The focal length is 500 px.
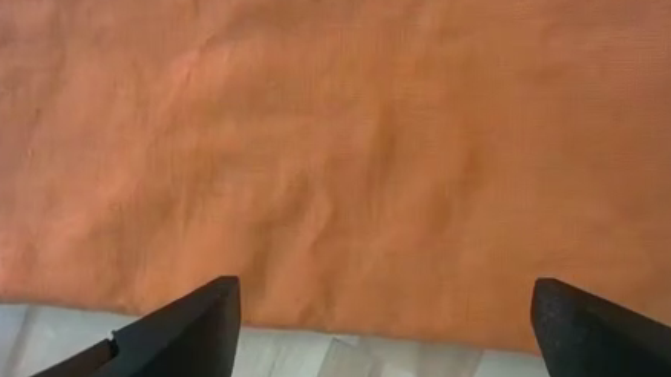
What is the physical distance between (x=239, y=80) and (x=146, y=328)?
94 millimetres

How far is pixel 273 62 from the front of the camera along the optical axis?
15.1 cm

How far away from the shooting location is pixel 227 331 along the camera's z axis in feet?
0.314

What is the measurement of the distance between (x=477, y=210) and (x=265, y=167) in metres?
0.063

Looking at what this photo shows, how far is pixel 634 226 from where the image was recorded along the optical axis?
12.5cm

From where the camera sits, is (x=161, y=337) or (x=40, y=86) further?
(x=40, y=86)

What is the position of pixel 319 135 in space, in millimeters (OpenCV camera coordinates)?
(-5, -16, 149)

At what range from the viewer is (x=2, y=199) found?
0.525 feet

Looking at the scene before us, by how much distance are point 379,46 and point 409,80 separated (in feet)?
0.044

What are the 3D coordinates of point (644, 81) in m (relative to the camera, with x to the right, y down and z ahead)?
(0.076, -0.026, 0.122)

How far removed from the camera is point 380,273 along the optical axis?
0.143m

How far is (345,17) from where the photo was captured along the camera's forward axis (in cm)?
14.8

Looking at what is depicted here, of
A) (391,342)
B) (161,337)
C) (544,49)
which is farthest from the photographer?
(391,342)

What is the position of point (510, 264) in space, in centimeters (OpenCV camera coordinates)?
(4.8, 2.1, 13.5)

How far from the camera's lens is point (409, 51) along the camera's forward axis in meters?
0.144

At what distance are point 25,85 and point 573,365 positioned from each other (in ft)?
0.565

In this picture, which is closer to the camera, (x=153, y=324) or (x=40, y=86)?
(x=153, y=324)

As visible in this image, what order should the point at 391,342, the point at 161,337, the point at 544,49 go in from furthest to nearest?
the point at 391,342, the point at 544,49, the point at 161,337

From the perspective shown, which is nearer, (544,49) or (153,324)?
(153,324)

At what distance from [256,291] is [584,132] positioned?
0.103 m

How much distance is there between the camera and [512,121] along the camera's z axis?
13.5 centimetres

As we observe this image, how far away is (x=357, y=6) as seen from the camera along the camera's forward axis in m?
0.147

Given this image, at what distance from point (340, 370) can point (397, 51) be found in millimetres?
98
